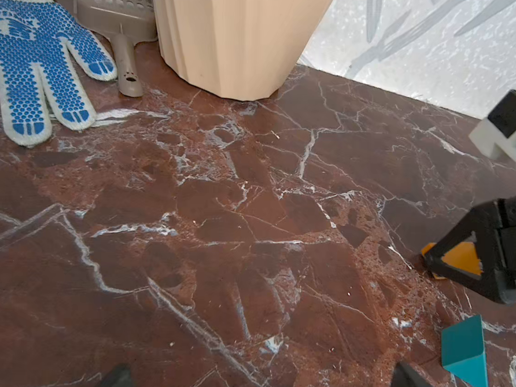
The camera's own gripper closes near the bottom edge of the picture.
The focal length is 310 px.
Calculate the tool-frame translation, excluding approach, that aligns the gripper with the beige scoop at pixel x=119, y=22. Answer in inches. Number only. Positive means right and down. (-5.8, -3.9)
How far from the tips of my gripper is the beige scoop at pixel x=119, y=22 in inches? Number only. 14.4
